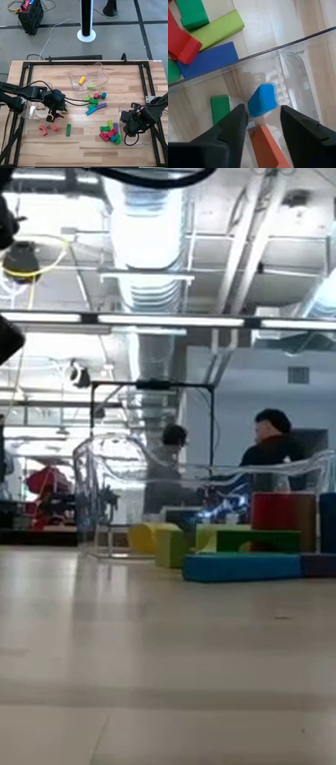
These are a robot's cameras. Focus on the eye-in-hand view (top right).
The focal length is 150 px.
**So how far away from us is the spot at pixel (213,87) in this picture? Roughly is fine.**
0.21 m

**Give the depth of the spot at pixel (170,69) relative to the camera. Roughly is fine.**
0.16 m

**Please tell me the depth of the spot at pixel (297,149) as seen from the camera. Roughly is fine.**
0.08 m

